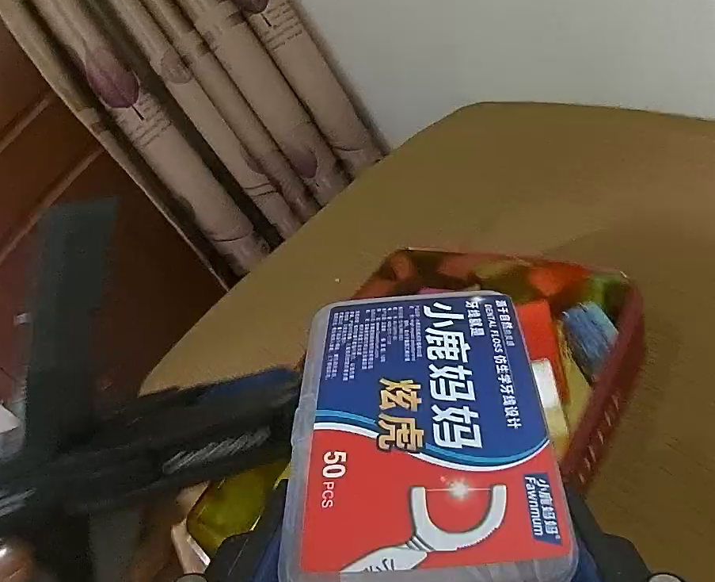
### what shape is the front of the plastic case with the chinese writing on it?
rectangle with rounded corners

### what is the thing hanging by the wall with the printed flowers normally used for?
covering a window or doorway

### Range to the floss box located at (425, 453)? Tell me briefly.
The depth is 9.7 centimetres.

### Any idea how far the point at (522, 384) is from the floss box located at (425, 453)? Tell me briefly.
Roughly 2.9 centimetres in a straight line.

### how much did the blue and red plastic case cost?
can't tell from the photo

